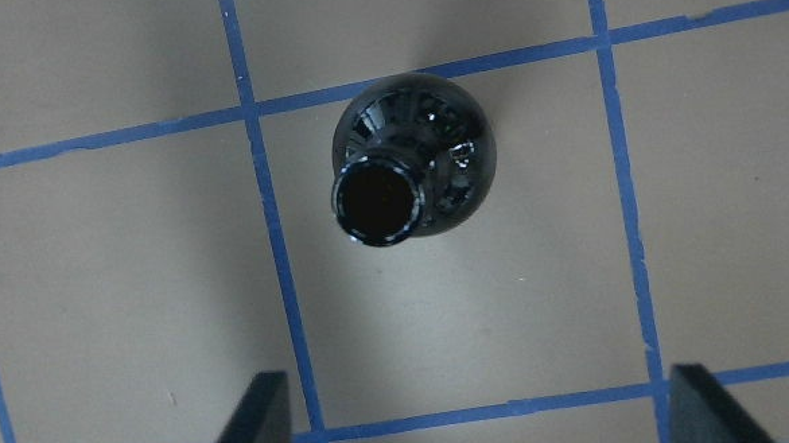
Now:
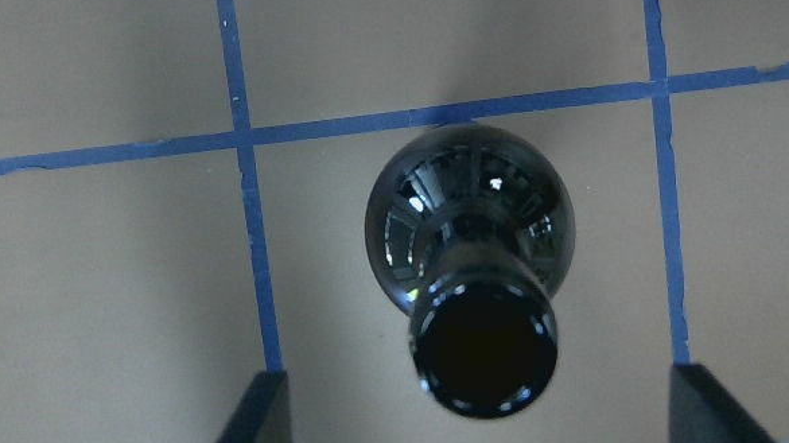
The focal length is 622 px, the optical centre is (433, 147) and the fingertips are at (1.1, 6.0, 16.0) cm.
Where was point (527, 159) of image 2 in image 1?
[457, 99]
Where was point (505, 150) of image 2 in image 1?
[441, 92]
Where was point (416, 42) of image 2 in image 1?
[388, 17]
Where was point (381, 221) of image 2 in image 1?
[342, 151]
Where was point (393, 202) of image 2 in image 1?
[351, 138]
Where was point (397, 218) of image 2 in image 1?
[355, 147]
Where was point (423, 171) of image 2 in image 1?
[372, 109]
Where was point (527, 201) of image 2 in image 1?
[453, 130]
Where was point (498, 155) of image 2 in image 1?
[434, 96]
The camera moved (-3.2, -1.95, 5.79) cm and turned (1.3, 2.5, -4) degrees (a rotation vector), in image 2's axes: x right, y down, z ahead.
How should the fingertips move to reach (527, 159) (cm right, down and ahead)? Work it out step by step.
Same point in image 1: (457, 99)
Lens distortion: small
With the camera's turn undone = (457, 99) rotated by (-1.3, -2.5, 4) degrees = (433, 114)
Disparity in x = 433 - 527 = -94 px
Pixels from centre = 433 - 433 = 0 px
Depth = (focal length · move right - pixels from centre · move ahead) / disparity = (622 · (-3.2) - 0 · 5.79) / (-94) = (-1990.4 - 0) / (-94) = -1990.4 / (-94) = 21.2 cm
Right of the camera = (x - centre x) · depth / focal length = (527 - 433) · 21.2 / 622 = 3.2 cm
Down from the camera = (y - centre y) · depth / focal length = (159 - 147) · 21.2 / 622 = 0.4 cm
From the fingertips = (right, down, depth) - fingertips = (3.2, 0.4, 21.2) - (1.1, 6.0, 16.0) = (2.1, -5.6, 5.2) cm
Between the fingers? no
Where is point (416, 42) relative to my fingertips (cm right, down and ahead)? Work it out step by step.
Same point in image 1: (388, 17)
Lens distortion: small
With the camera's turn undone = (388, 17) rotated by (-1.3, -2.5, 4) degrees = (370, 27)
Disparity in x = 370 - 416 = -46 px
Pixels from centre = 370 - 433 = -63 px
Depth = (focal length · move right - pixels from centre · move ahead) / disparity = (622 · (-3.2) - (-63) · 5.79) / (-46) = (-1990.4 - (-364.77)) / (-46) = -1625.63 / (-46) = 35.3 cm
Right of the camera = (x - centre x) · depth / focal length = (416 - 433) · 35.3 / 622 = -1.0 cm
Down from the camera = (y - centre y) · depth / focal length = (42 - 147) · 35.3 / 622 = -6.0 cm
From the fingertips = (right, down, depth) - fingertips = (-1.0, -6.0, 35.3) - (1.1, 6.0, 16.0) = (-2.1, -12.0, 19.3) cm
Between the fingers? no
